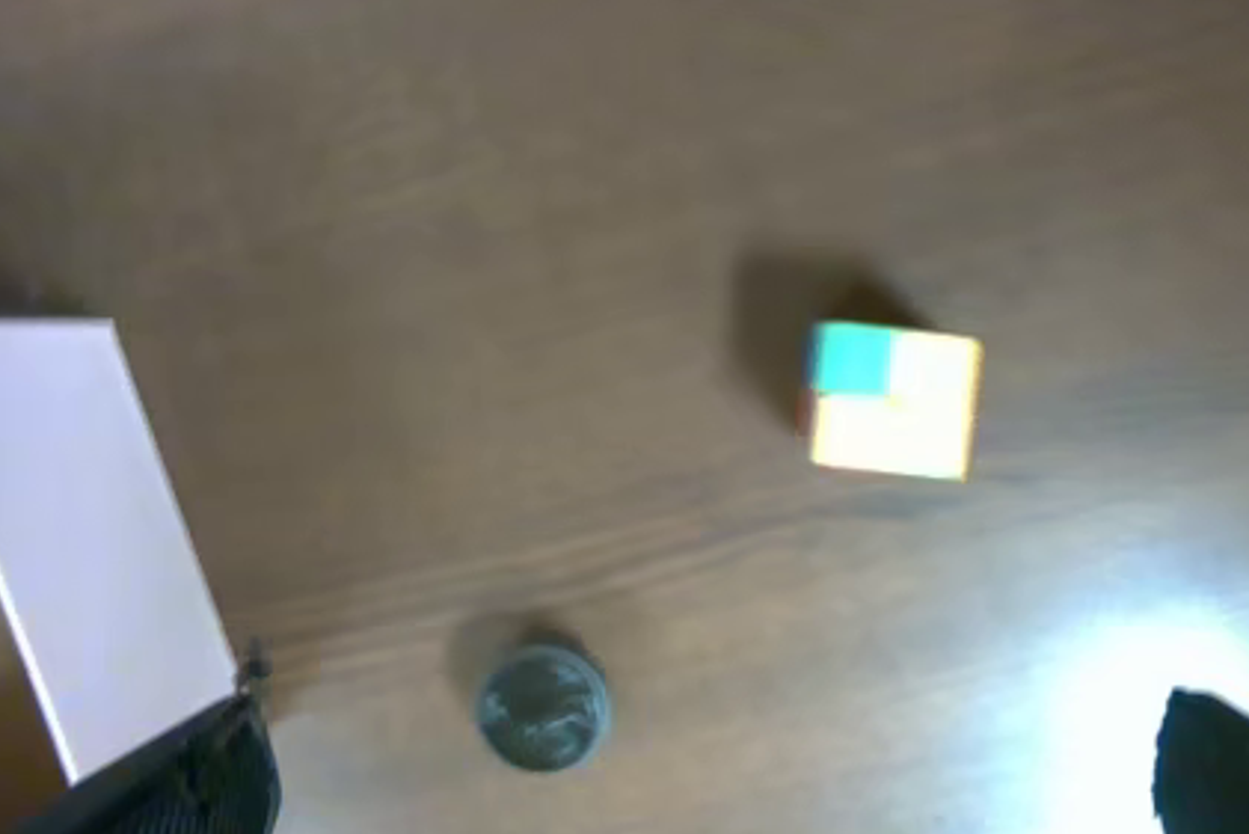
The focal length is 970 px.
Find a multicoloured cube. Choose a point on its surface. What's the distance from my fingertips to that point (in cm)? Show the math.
Where the fingertips would meet: at (689, 750), depth ≈ 9.5 cm
Multicoloured cube: at (894, 375), depth ≈ 33.5 cm
Ahead = object depth - fingertip depth = 33.5 - 9.5 = 24.0 cm
Right of the fingertips ≈ 7.1 cm
Down from the fingertips ≈ -4.2 cm
Straight-line distance = sqrt(ahead^2 + right^2 + down^2) = sqrt(24.0^2 + 7.1^2 + (-4.2)^2) = 25.4 cm
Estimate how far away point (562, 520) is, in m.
0.391
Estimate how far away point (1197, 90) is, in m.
0.375
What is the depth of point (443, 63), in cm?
37.8
